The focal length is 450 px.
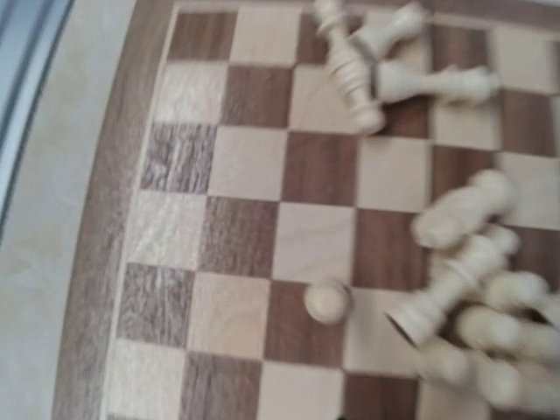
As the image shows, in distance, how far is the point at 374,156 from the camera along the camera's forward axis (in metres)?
0.18

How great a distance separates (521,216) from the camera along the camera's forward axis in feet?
0.54

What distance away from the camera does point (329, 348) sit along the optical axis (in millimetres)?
160

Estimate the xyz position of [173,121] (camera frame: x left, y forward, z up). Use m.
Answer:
(0.044, 0.189, 0.039)

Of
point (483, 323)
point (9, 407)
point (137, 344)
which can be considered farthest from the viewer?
point (9, 407)

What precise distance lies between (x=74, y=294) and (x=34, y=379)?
6.0cm

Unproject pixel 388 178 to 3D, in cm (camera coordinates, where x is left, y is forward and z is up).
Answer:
(-4.4, 17.4, 1.3)

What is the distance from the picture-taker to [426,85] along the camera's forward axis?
0.17 metres

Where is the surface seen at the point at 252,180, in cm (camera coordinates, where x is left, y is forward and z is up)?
(0.9, 17.9, 1.2)

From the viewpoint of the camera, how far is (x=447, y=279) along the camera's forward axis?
150 mm

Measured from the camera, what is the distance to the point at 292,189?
176 mm

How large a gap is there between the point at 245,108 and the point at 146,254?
73mm

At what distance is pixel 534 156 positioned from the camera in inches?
6.70

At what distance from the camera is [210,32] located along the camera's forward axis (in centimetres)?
19.8

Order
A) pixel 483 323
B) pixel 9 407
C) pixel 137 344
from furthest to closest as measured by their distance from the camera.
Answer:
1. pixel 9 407
2. pixel 137 344
3. pixel 483 323

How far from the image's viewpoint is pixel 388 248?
167 mm

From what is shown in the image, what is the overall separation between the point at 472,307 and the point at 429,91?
3.39 inches

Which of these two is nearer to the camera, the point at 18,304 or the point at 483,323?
the point at 483,323

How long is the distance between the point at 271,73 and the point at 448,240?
101mm

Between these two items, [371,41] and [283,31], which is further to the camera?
[283,31]

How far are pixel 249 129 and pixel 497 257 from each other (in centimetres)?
10.9

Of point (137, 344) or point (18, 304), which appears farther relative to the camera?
point (18, 304)

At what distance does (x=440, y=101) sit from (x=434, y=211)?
0.171 feet
